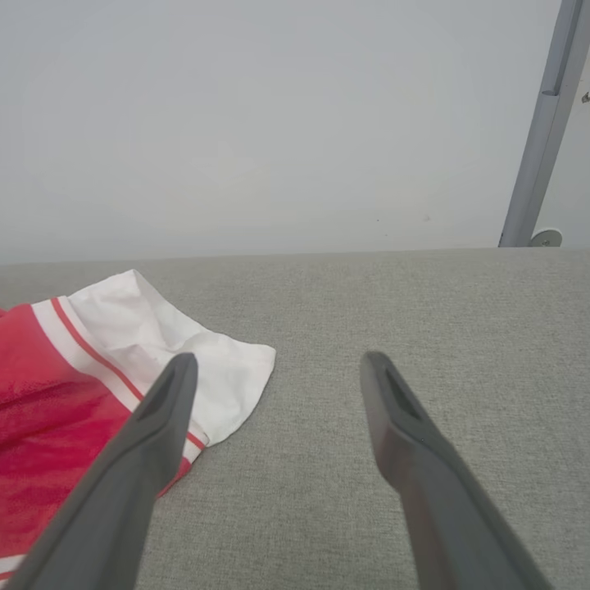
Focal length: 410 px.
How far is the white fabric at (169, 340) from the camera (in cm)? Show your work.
Actual size ≈ 12.5 cm
Opposite edges: (97, 283), (253, 408)
Size in pixels = √((253 − 97)² + (408 − 283)²) = 200 px
Distance = focal length × actual size / size in pixels = 410 × 12.5 / 200 = 25.6 cm
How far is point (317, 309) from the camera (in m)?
0.34
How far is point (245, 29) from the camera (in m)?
0.44
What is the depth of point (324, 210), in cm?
57.2
